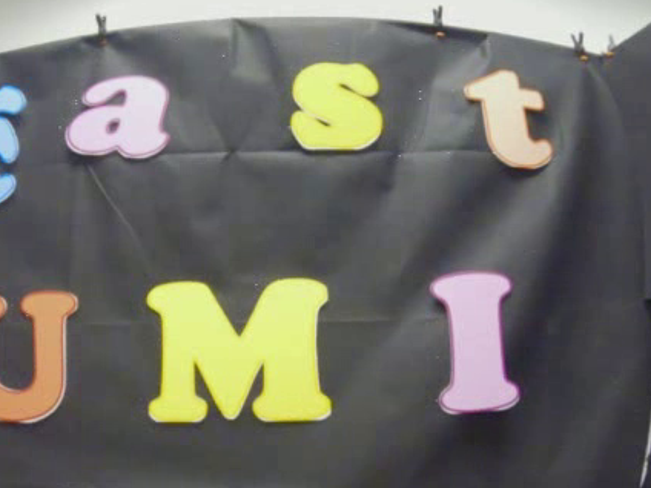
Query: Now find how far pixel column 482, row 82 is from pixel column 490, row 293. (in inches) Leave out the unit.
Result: 22.3
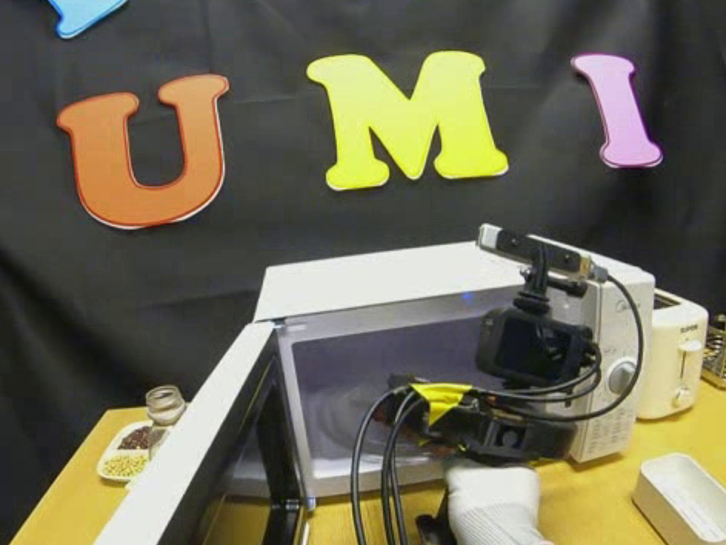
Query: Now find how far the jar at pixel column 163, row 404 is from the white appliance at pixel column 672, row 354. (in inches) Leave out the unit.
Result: 22.7
